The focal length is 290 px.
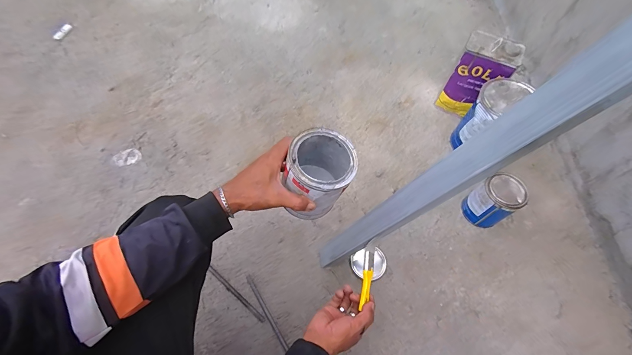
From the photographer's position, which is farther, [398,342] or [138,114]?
[138,114]

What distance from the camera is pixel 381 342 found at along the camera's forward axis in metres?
0.671

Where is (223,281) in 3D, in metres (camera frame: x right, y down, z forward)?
(-0.229, 0.258, 0.726)

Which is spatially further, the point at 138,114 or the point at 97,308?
the point at 138,114

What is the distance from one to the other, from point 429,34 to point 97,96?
1283mm

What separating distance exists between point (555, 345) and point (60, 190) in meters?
1.350

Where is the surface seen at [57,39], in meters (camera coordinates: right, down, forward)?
(-1.027, -0.551, 1.168)

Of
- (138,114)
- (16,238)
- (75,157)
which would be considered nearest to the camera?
(16,238)

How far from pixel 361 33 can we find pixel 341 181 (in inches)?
39.22

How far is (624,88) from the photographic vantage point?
10.09 inches

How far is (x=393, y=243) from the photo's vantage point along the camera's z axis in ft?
2.600

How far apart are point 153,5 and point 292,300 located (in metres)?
1.326

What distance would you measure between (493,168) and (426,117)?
68.2cm

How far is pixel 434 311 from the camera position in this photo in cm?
71.1

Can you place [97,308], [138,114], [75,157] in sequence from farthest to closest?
[138,114] → [75,157] → [97,308]

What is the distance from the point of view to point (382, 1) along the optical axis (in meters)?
1.289

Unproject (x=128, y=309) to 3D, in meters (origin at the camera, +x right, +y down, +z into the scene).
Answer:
(-0.231, 0.162, 0.360)

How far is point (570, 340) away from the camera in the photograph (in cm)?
68.5

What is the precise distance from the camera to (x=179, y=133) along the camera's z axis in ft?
3.092

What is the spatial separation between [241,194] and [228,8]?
45.37 inches

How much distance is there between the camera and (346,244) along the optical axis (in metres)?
0.645

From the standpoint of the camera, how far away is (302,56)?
1.112m

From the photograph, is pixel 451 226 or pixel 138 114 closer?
pixel 451 226
